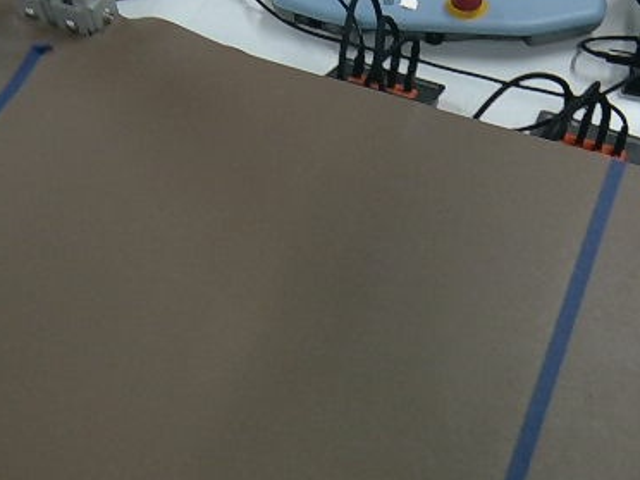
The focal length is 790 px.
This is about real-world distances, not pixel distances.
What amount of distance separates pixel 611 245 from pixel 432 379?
14.4 centimetres

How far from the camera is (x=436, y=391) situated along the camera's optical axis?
1.399 feet

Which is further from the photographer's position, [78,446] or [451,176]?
[451,176]

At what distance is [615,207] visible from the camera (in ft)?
1.610

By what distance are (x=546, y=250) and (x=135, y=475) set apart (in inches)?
10.55

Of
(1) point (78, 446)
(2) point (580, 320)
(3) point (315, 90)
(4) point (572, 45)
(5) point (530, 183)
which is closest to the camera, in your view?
(1) point (78, 446)

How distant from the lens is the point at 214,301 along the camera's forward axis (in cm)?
46.3

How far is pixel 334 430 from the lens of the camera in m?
0.416

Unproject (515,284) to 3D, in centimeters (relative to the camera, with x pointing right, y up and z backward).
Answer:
(11.5, -2.6, -46.2)

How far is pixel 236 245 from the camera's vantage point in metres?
0.485

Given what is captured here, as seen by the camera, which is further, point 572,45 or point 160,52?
point 572,45

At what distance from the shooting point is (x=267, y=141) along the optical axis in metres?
0.529

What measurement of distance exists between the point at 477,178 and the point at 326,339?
0.490ft

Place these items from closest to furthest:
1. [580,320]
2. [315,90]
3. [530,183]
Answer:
[580,320] < [530,183] < [315,90]

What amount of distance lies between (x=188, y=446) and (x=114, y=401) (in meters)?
0.049

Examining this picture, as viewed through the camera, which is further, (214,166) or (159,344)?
(214,166)

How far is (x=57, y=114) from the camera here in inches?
21.59

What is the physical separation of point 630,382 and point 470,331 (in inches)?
3.62

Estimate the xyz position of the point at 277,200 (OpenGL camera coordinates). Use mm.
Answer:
(-26, 24, -503)

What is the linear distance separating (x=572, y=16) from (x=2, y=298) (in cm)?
51.5

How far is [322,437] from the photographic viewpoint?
414 mm

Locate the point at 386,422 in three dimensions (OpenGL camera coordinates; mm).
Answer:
(35, -97, -417)

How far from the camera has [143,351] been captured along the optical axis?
447mm
